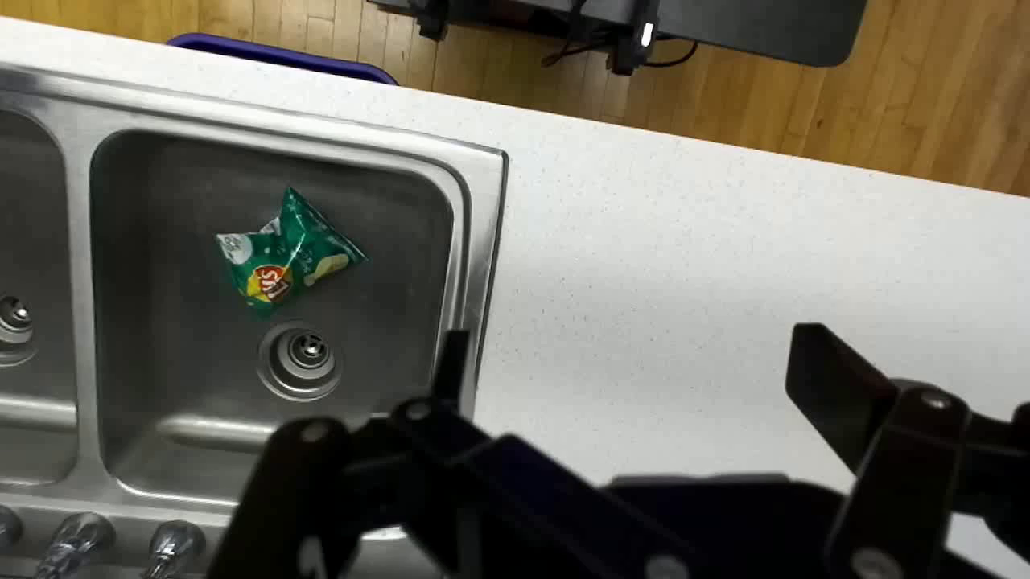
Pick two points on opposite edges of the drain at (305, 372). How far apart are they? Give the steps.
Physical size: about 11.3 cm
Opposite edges: (266, 334), (327, 394)
Apparent size = sqrt((327 - 266)^2 + (394 - 334)^2) = 86 px
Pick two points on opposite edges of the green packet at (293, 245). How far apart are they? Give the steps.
Physical size: about 12.4 cm
Opposite edges: (235, 285), (328, 223)
Apparent size = sqrt((328 - 235)^2 + (285 - 223)^2) = 112 px
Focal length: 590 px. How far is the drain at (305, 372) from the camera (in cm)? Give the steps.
Distance from the camera = focal length * physical size / apparent size = 590 * 11.3 / 86 = 77.5 cm
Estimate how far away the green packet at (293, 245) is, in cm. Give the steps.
Distance from the camera = focal length * physical size / apparent size = 590 * 12.4 / 112 = 65.3 cm
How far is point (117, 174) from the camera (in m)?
0.61
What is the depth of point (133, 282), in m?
0.68
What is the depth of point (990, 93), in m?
1.47
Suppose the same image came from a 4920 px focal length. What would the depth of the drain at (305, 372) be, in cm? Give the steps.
Distance from the camera = focal length * physical size / apparent size = 4920 * 11.3 / 86 = 646.5 cm
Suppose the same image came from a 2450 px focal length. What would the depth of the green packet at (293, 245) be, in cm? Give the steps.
Distance from the camera = focal length * physical size / apparent size = 2450 * 12.4 / 112 = 271.2 cm
